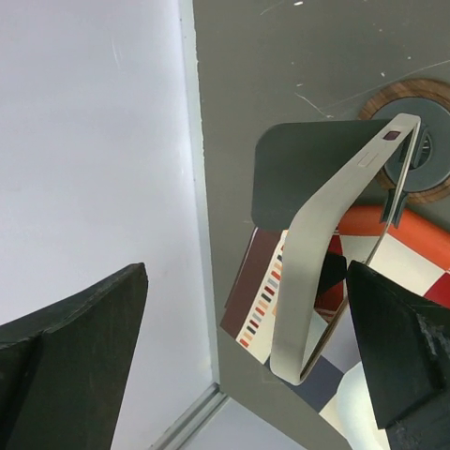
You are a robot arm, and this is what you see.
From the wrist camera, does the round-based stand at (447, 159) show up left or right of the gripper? right
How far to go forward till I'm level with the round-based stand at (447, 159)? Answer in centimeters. 12.3 centimeters
